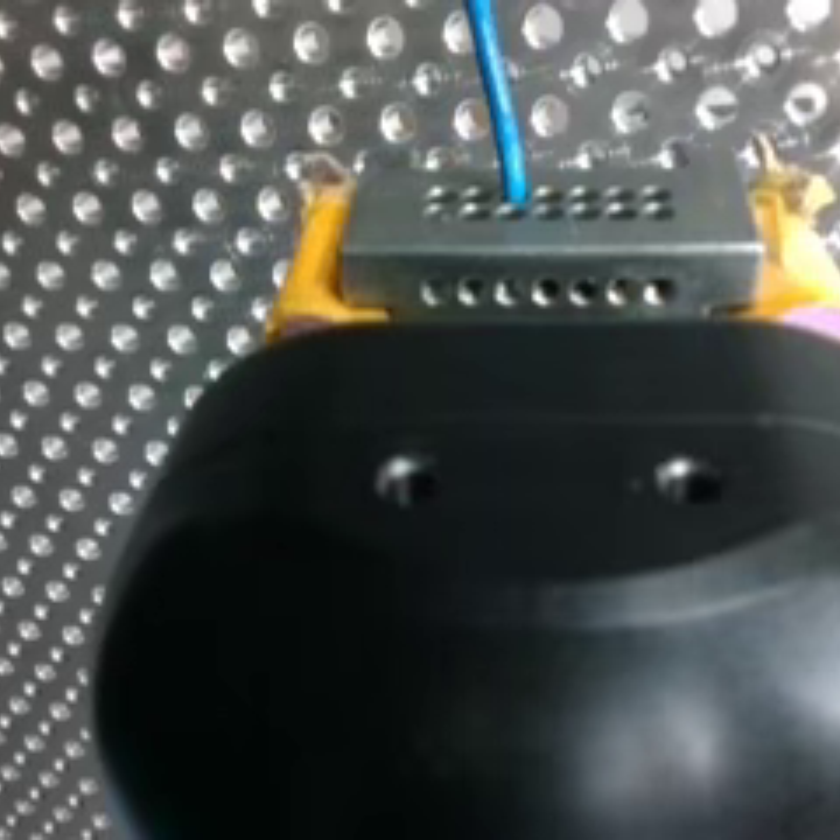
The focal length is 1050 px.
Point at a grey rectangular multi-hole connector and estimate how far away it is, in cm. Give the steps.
Location: (631, 243)
Endpoints: (343, 250), (756, 237)
Span in the image = √((756 - 343)² + (250 - 237)²) = 413 px
Real span ≈ 4.8 cm
Distance from the camera = focal length × real span / span in the image = 1050 × 4.8 / 413 = 12.2 cm
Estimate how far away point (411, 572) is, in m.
0.066
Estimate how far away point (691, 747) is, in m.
0.063
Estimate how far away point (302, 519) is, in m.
0.070
